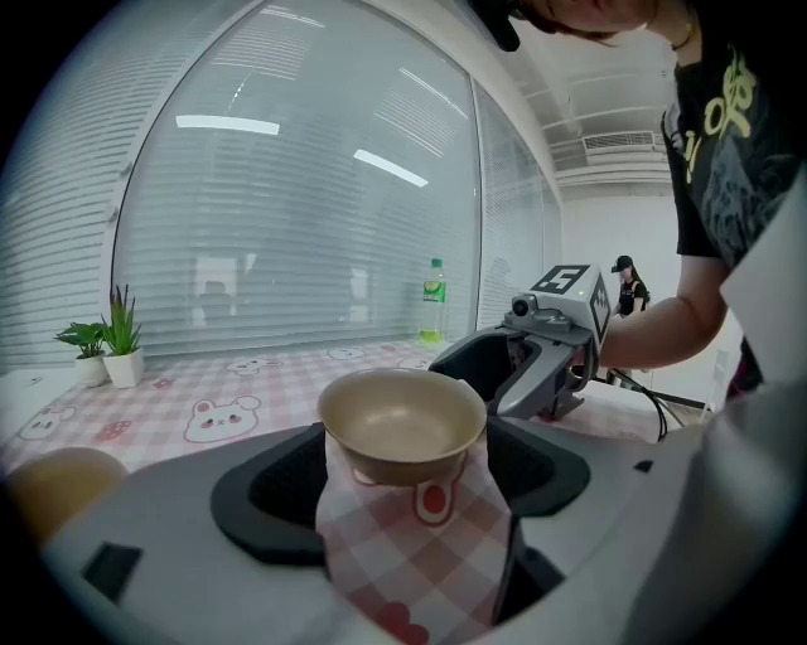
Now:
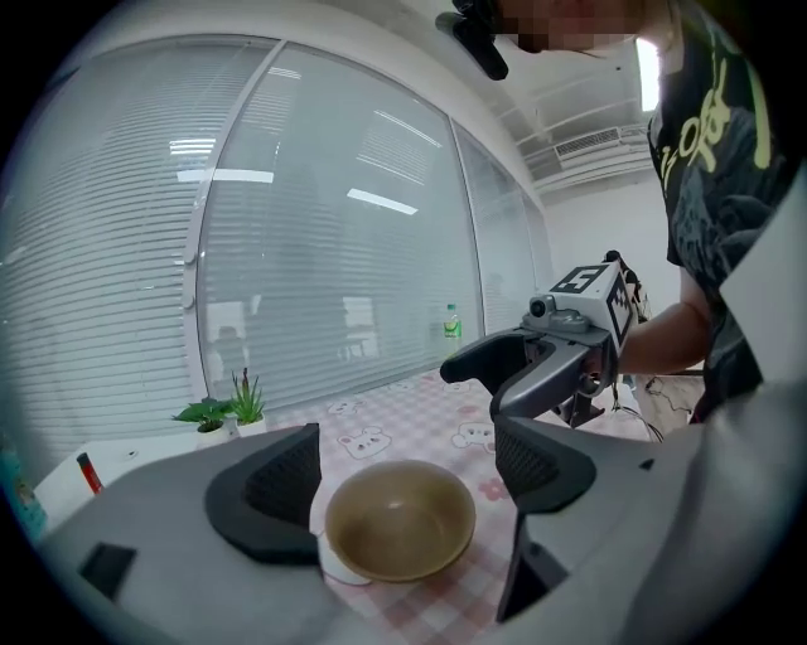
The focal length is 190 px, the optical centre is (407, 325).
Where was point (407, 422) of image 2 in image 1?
[306, 404]
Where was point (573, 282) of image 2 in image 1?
moved
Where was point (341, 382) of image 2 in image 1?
[266, 335]
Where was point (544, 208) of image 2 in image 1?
[562, 202]
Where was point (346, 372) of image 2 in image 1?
[275, 322]
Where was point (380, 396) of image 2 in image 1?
[306, 360]
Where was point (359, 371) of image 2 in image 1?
[295, 324]
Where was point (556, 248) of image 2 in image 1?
[569, 245]
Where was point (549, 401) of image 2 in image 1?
on the gripper
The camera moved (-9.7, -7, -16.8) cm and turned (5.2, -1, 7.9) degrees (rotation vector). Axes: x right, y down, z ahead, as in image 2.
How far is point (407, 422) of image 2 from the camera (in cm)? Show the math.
Same point in image 1: (306, 404)
Lens distortion: too large to triangulate
Estimated depth ≈ 35.2 cm
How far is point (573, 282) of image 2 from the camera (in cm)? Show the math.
Same point in image 1: it moved, so can't triangulate
Estimated depth ≈ 15.9 cm
